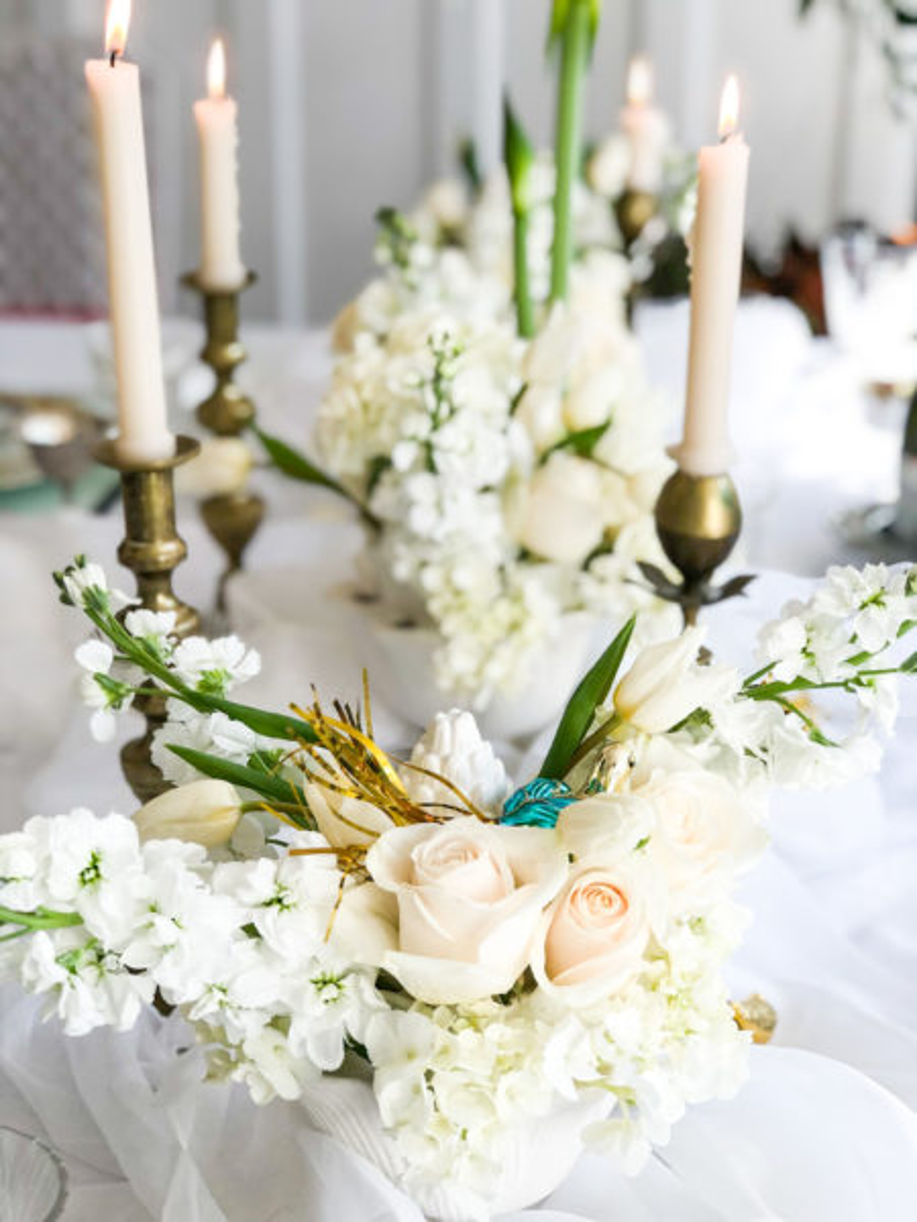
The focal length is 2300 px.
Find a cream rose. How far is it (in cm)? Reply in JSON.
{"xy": [465, 903], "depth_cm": 83.7}
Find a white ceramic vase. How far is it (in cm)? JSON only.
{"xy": [449, 1204], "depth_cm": 92.9}
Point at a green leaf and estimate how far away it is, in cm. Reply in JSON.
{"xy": [585, 705], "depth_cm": 94.0}
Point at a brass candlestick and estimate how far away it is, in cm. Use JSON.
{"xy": [153, 581], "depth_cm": 112.1}
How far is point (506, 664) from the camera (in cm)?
121.9
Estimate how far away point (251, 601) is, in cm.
145.1
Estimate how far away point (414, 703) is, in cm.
129.1
